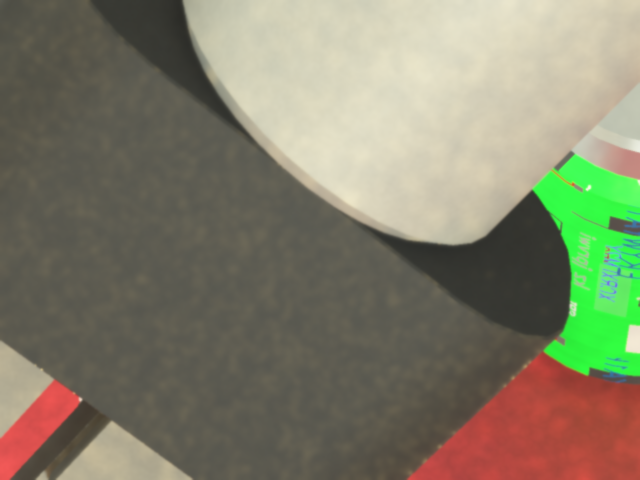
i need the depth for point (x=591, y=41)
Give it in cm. 28.4 centimetres.
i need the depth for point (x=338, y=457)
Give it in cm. 31.9 centimetres.
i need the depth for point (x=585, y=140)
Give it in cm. 58.6 centimetres.
